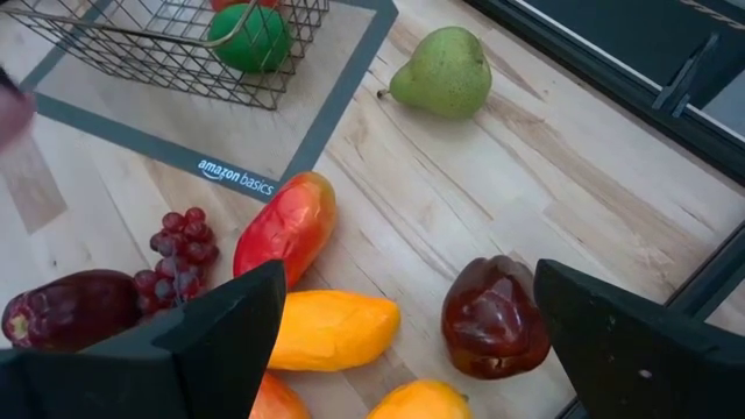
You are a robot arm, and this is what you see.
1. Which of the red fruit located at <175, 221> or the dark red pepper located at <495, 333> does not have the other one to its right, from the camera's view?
the dark red pepper
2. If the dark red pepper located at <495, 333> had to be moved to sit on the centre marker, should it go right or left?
left
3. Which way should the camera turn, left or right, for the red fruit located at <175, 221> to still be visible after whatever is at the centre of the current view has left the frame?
left
